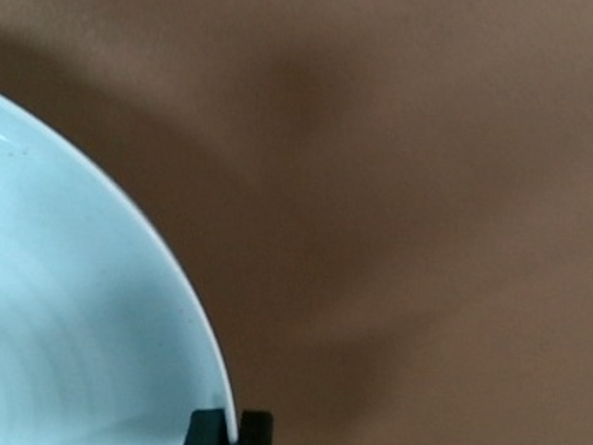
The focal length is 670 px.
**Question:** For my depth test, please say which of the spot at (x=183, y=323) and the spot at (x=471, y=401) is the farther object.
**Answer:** spot at (x=471, y=401)

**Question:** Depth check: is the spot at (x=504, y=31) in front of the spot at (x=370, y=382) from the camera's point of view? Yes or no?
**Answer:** yes

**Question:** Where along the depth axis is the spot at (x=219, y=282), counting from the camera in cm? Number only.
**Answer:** 18.4

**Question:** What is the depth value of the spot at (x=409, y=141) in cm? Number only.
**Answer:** 17.7

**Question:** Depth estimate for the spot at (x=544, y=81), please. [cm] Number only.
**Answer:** 17.5

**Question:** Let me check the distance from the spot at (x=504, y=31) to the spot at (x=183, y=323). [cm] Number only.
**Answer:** 10.9

